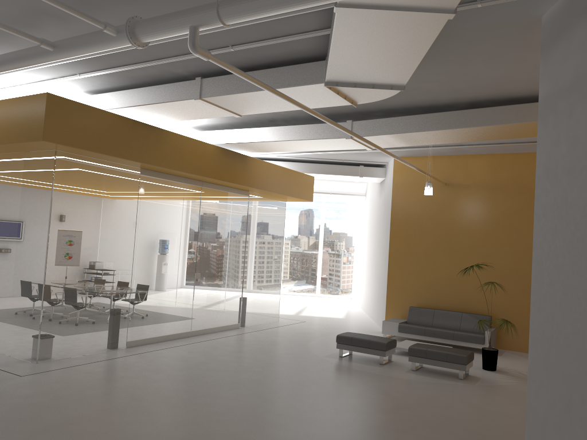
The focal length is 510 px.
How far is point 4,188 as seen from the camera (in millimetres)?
8510

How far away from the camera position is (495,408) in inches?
273

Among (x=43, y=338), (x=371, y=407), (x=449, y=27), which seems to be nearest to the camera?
(x=449, y=27)

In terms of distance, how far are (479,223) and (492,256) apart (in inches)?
32.4

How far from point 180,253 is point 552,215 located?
7.38 meters

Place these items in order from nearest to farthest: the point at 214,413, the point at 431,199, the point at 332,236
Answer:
1. the point at 214,413
2. the point at 431,199
3. the point at 332,236

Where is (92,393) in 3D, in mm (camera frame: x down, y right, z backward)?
(2205, -2546, -6443)

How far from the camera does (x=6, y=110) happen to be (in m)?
7.71

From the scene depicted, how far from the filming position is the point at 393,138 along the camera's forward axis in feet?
29.4

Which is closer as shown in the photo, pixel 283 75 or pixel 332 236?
pixel 283 75

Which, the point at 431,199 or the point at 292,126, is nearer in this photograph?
the point at 292,126

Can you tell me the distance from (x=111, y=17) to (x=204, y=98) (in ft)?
6.28

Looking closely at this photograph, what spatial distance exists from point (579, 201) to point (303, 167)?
34.3ft

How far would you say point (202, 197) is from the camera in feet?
35.6

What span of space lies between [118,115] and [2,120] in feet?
5.50

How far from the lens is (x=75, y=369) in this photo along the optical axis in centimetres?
755

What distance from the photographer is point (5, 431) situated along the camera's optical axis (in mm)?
5085

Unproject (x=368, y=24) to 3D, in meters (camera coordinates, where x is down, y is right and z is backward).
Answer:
(-1.80, 0.69, -4.68)

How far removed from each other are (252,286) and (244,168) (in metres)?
3.04

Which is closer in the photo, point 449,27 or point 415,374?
point 449,27

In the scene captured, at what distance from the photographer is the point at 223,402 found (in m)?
6.44

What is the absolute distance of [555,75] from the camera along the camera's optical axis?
477cm

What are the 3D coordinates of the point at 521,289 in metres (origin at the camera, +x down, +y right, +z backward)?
(1.56, 5.11, -11.41)
